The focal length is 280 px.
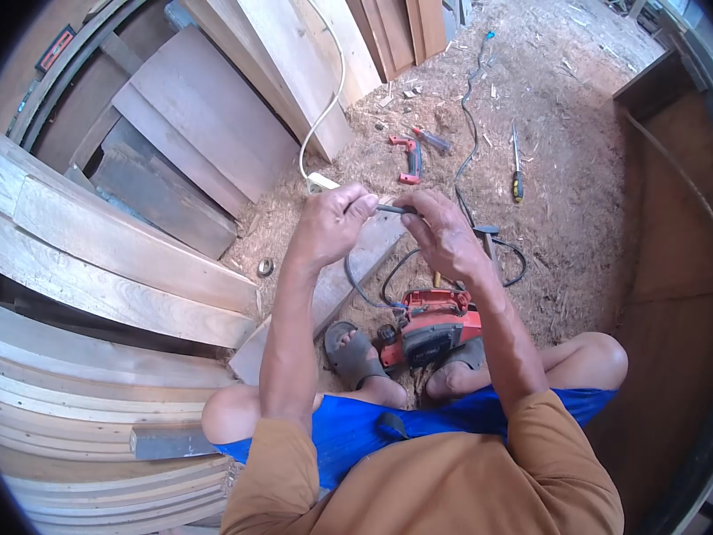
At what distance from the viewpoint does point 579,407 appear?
0.973ft

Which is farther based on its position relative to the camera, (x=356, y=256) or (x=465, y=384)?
(x=356, y=256)

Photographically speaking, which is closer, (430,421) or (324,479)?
(324,479)

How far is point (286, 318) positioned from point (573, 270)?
0.80 m

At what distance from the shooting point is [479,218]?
701 mm

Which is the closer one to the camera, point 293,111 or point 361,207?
point 361,207

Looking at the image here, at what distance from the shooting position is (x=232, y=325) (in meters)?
0.62

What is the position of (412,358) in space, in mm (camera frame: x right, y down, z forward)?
(119, 194, 555)

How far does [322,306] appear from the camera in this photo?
0.62 metres

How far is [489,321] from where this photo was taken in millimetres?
332

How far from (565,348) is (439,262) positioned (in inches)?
11.83

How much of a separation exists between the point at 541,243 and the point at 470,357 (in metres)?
0.40

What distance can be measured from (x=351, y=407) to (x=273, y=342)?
21.9 cm

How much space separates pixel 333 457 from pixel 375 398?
0.19 m

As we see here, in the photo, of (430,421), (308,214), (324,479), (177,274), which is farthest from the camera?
(177,274)

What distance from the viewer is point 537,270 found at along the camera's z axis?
2.183ft

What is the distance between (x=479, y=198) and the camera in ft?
2.31

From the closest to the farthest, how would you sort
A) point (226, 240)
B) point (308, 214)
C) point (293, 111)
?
point (308, 214), point (293, 111), point (226, 240)

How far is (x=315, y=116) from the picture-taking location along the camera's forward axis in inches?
24.32

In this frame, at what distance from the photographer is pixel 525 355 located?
30.7cm

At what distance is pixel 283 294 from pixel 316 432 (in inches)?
10.29

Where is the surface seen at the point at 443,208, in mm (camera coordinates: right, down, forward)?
(107, -74, 324)

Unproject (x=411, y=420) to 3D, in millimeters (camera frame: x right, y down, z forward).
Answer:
(97, 279, 440)
